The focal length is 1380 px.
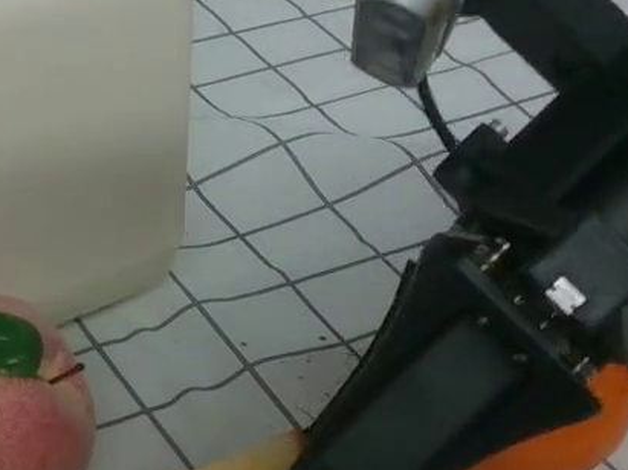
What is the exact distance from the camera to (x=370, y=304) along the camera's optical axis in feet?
1.898

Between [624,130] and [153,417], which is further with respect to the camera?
[153,417]

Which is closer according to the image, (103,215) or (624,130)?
(624,130)

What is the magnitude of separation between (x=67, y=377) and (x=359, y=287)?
0.180 meters

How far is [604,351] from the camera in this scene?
32.7 cm

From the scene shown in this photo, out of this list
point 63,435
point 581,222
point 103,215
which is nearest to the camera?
point 581,222

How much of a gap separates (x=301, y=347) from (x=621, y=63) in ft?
0.768

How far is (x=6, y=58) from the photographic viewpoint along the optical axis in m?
0.428

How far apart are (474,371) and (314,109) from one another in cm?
38.3

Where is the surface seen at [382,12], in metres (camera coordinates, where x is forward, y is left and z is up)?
(0.345, -0.016, 0.053)

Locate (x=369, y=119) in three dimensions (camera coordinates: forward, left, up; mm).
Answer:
(696, -26, 56)

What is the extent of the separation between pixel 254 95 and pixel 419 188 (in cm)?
10.4

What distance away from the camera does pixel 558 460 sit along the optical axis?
0.463 m

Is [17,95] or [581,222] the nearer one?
[581,222]

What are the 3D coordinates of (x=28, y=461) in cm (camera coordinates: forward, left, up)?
(41.2, 8.7, -6.9)

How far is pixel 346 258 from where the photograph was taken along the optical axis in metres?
0.602

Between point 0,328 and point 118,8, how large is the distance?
110mm

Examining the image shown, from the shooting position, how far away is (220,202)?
2.047ft

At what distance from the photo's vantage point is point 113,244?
1.635 feet

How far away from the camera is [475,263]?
329 mm

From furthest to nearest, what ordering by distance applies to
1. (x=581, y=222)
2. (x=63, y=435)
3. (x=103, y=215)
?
(x=103, y=215) → (x=63, y=435) → (x=581, y=222)

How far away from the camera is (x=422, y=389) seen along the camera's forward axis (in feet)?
1.087

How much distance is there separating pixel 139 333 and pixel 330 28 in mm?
280
